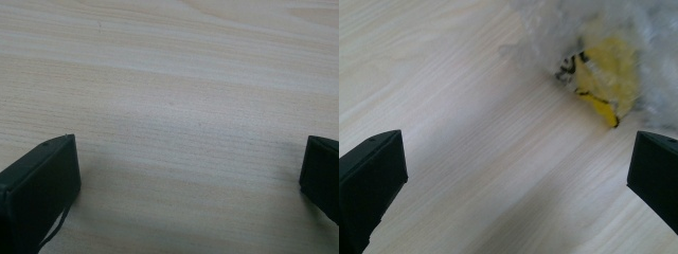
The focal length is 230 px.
depth of the surface at (x=609, y=228)
Roughly is fine. 6 inches
Let me know the depth of the surface at (x=469, y=39). Roughly is fine. 7 inches
What is the depth value of the surface at (x=411, y=78)? Roughly is fine. 7 inches
Let me know the depth of the surface at (x=352, y=238). Roughly is fine. 2 inches
So how far away from us is the surface at (x=436, y=219) in this picture? Roughly is fine. 5 inches
What's the camera's distance to the surface at (x=566, y=86)? Roughly is fine. 7 inches
Compute the depth of the surface at (x=487, y=200) in camera coordinates. Roughly is fine. 6 inches
